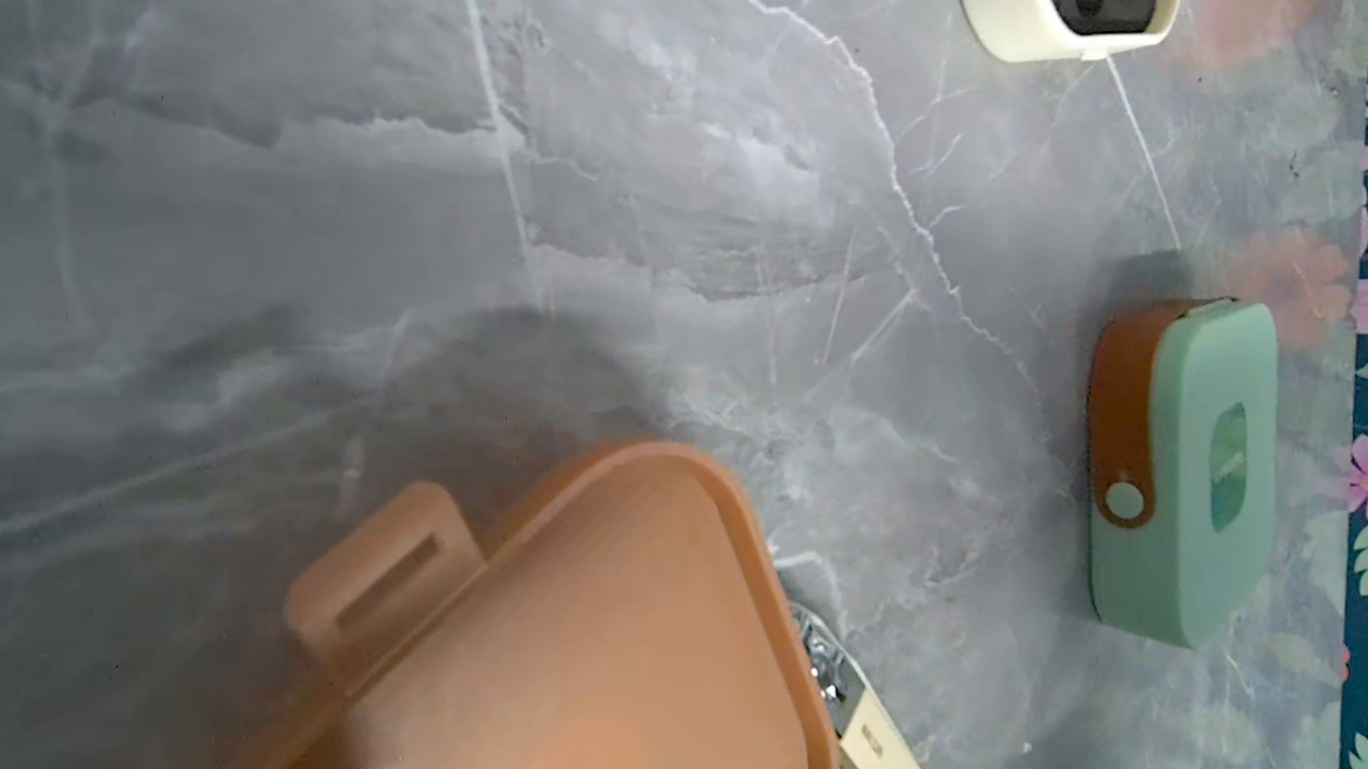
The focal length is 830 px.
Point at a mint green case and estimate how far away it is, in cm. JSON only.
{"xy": [1180, 569], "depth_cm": 27.2}
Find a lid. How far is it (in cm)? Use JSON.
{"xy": [583, 683], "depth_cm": 13.1}
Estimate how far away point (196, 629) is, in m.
0.107
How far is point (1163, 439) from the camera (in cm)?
26.7
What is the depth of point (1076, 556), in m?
0.281
